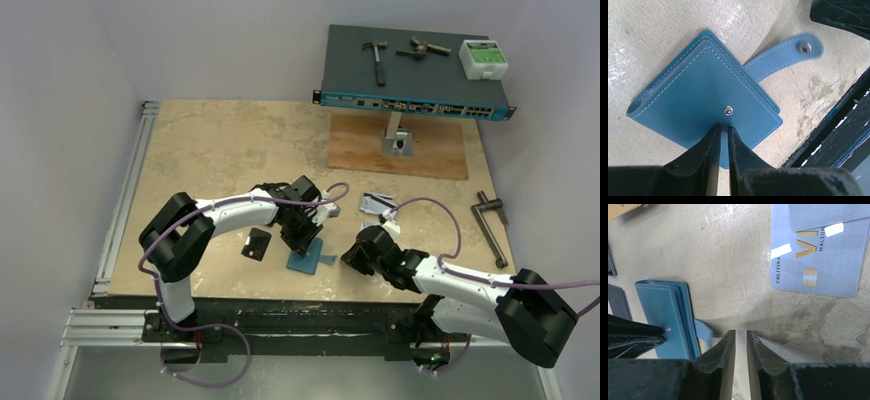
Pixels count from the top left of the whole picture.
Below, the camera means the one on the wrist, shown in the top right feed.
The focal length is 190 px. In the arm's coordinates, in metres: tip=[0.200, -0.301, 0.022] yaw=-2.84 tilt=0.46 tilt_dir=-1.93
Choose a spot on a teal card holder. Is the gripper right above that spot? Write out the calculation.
Teal card holder: at (698, 84)
Going straight down, the gripper lands at: (719, 118)
Gap right in the image: about -0.017 m
Gap up in the image: about 0.043 m
Image right, in the arm's axes = (cos(yaw), sin(yaw)) = (cos(-2.84), sin(-2.84)) = (-0.955, -0.297)
Image up, in the arm's axes = (-sin(yaw), cos(yaw)) = (0.297, -0.955)
Move = gap right * image right + gap up * image up = -0.017 * (-0.955, -0.297) + 0.043 * (0.297, -0.955) = (0.029, -0.036) m
Target = tip + move = (0.200, -0.301) + (0.029, -0.036) = (0.229, -0.337) m
Length of the move = sqrt(0.029^2 + (-0.036)^2) = 0.046 m
Lined up (within 0.02 m)? 0.046 >= 0.02, so no
